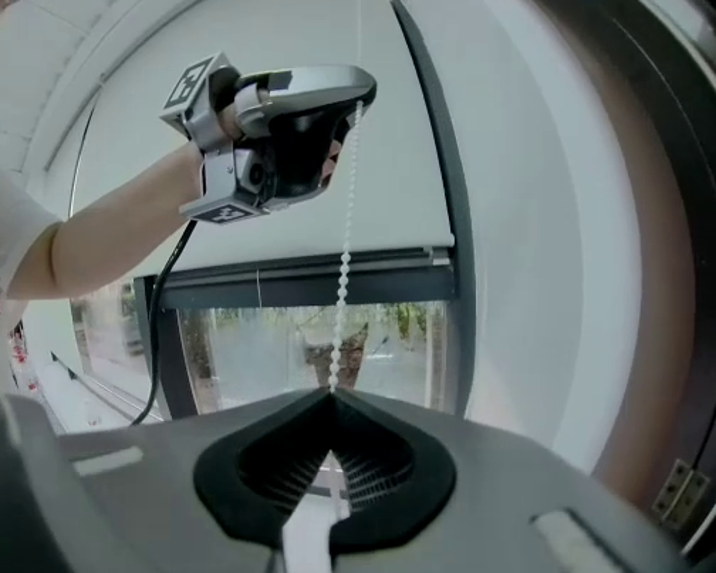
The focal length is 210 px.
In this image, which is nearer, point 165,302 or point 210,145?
point 210,145

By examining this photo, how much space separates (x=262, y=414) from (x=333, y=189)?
1.402 feet

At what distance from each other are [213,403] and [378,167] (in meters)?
0.92

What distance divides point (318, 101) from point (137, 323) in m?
0.86

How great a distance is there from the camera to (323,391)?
99mm

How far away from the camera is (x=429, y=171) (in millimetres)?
396

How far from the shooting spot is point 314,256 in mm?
454

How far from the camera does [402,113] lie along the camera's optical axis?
386 mm

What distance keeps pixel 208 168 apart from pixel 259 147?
0.05 metres

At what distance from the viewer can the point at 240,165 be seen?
0.463 feet

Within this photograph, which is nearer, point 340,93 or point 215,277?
point 340,93

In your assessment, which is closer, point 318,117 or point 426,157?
point 318,117

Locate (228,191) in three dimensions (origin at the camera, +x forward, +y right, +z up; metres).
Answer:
(0.143, -0.102, 0.077)

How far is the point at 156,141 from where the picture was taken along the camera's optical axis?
0.45 m

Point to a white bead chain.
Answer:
(341,287)

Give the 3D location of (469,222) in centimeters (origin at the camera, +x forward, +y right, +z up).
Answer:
(38.1, 21.4, 12.1)

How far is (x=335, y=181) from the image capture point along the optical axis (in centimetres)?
41.3

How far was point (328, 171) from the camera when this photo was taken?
184mm
